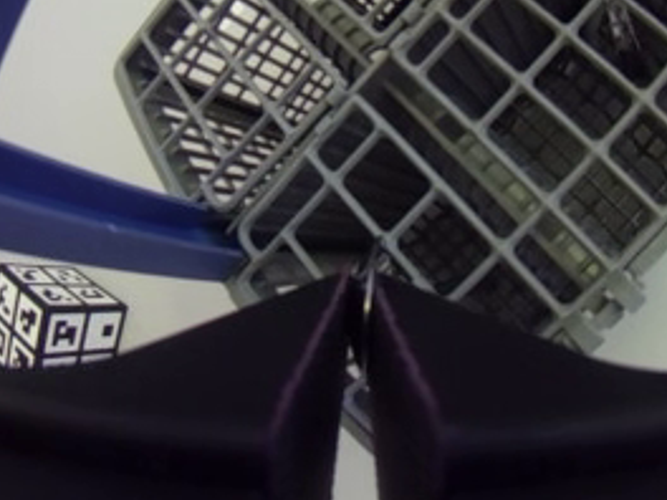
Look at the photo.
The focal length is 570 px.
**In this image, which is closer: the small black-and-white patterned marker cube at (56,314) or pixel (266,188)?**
pixel (266,188)

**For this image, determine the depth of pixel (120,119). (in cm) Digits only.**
33.7

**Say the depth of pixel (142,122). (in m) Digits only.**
0.158

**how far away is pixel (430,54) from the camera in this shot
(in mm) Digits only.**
120

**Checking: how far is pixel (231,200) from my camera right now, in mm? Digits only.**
141

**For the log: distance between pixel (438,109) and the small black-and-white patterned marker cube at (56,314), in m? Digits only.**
0.245

